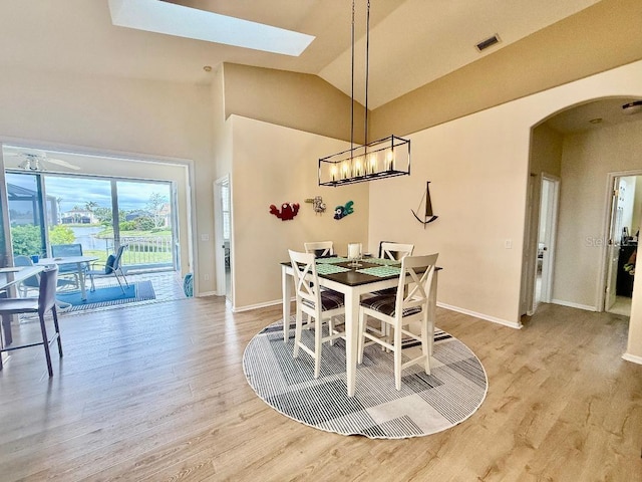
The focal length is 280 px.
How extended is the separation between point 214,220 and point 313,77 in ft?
9.97

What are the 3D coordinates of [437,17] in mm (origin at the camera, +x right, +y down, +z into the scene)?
(1376, -2627, 3240)

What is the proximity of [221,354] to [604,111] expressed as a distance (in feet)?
18.1

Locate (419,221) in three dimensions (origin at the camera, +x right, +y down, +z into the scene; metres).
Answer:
(1.64, -0.32, 4.57)

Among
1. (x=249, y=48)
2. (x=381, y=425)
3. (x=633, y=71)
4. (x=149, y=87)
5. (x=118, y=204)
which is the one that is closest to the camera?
(x=381, y=425)

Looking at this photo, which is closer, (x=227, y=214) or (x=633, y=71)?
(x=633, y=71)

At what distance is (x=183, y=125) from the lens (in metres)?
4.60

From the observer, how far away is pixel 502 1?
9.50ft

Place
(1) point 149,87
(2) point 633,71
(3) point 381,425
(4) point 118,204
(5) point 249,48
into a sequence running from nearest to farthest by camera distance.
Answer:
1. (3) point 381,425
2. (2) point 633,71
3. (5) point 249,48
4. (1) point 149,87
5. (4) point 118,204

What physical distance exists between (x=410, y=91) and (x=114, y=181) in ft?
22.7

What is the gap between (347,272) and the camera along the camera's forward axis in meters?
2.56

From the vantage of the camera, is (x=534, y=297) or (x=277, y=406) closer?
(x=277, y=406)

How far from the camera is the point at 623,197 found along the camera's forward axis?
4.44 metres

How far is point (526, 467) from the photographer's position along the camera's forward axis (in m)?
1.57

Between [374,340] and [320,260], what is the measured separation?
1118 millimetres

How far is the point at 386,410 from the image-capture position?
2018 mm

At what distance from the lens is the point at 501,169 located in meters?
3.57

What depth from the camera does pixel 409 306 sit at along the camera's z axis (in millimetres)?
2277

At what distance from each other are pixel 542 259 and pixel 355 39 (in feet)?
15.2

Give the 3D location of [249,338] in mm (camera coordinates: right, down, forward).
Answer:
(-834, 1137, 3201)

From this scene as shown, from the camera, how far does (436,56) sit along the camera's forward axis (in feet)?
12.6

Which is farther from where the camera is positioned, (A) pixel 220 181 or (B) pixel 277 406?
(A) pixel 220 181

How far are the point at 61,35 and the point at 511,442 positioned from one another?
5.42m
